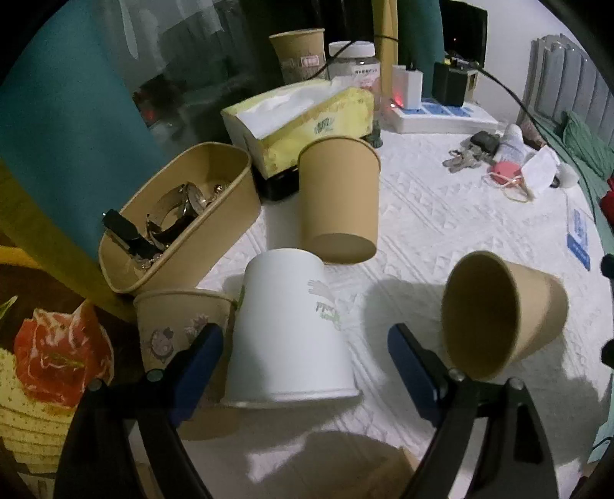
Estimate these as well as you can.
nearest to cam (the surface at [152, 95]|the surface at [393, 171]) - The surface at [393, 171]
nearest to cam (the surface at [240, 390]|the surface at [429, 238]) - The surface at [240, 390]
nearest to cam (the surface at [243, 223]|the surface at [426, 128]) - The surface at [243, 223]
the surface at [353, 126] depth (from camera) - 19 cm
